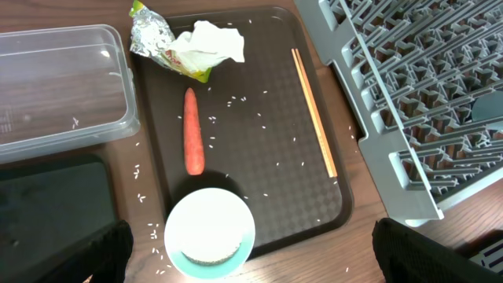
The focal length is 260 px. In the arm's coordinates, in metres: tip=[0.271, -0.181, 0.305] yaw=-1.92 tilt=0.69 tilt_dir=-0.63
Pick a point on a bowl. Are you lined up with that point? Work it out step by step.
Bowl: at (210, 212)
Spot straight below the gripper: (207, 204)
Gap right in the picture ≈ 0.005 m
Gap up in the picture ≈ -0.012 m
Picture right, in the arm's axes = (cos(yaw), sin(yaw)) = (cos(-1.92), sin(-1.92)) = (-0.342, -0.940)
Picture up, in the arm's axes = (-sin(yaw), cos(yaw)) = (0.940, -0.342)
Move = gap right · picture right + gap up · picture up = 0.005 · (-0.342, -0.940) + (-0.012) · (0.940, -0.342) = (-0.013, -0.001) m
New position = tip + move = (0.271, -0.181) + (-0.013, -0.001) = (0.258, -0.182) m
Length of the move = √((-0.013)² + (-0.001)²) = 0.013 m
Lined up (within 0.02 m)? 0.013 < 0.02, so yes
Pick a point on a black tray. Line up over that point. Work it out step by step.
Black tray: at (304, 208)
Spot straight below the gripper: (207, 204)
Gap right in the picture ≈ 0.160 m
Gap up in the picture ≈ -0.008 m
Picture right, in the arm's axes = (cos(yaw), sin(yaw)) = (cos(-1.92), sin(-1.92)) = (-0.342, -0.940)
Picture up, in the arm's axes = (-sin(yaw), cos(yaw)) = (0.940, -0.342)
Move = gap right · picture right + gap up · picture up = 0.160 · (-0.342, -0.940) + (-0.008) · (0.940, -0.342) = (-0.062, -0.148) m
New position = tip + move = (0.271, -0.181) + (-0.062, -0.148) = (0.209, -0.329) m
Length of the move = √((-0.062)² + (-0.148)²) = 0.160 m
Lined up before moving (within 0.02 m)? 0.160 ≥ 0.02, so no
